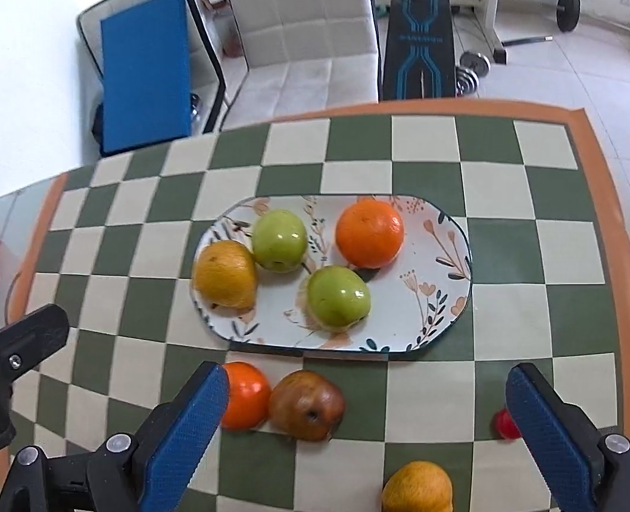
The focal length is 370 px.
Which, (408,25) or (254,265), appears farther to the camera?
(408,25)

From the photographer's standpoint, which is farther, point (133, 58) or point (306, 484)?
point (133, 58)

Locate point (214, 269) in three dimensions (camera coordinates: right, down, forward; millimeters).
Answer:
(-90, 12, 322)

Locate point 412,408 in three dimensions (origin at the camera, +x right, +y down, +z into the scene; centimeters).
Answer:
(8.4, 13.6, 30.0)

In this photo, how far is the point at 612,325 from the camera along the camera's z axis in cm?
27.8

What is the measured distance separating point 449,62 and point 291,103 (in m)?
0.779

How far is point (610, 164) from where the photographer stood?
3.605 ft

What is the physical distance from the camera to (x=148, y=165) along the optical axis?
19.82 inches

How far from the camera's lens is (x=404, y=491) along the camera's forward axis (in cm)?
23.0

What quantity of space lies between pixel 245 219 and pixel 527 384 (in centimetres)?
34.9

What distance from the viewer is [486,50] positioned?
4.902ft

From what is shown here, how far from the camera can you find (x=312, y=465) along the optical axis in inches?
11.68

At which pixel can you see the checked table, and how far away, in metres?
[511, 276], 0.326 metres

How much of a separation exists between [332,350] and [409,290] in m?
0.093

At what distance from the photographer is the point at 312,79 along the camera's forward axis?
0.954m

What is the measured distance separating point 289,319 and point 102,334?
0.257 meters

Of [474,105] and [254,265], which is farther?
[474,105]

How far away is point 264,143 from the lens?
0.465 m
